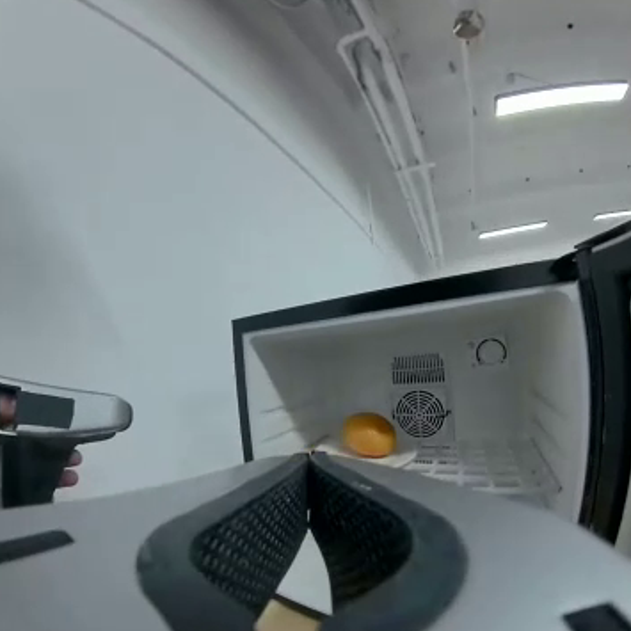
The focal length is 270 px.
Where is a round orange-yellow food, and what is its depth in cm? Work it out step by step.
Position in the image: (368, 434)
Endpoints: (343, 435), (395, 435)
Apparent size = 395 − 343 = 52 px
Physical size ≈ 7.1 cm
Distance from the camera = focal length × physical size ÷ apparent size = 270 × 7.1 ÷ 52 = 36.9 cm
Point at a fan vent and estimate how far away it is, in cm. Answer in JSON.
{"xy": [418, 413], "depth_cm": 39.9}
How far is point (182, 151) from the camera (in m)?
0.631
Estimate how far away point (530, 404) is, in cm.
30.4
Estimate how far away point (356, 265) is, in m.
1.756
